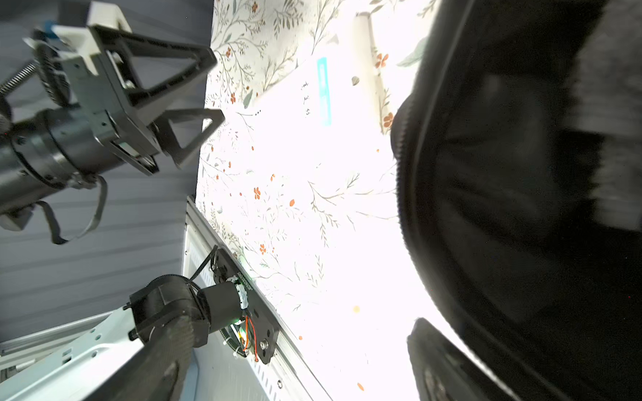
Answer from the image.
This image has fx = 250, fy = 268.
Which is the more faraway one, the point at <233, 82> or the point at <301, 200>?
point at <233, 82>

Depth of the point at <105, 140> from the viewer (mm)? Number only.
159

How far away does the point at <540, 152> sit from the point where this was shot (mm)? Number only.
96

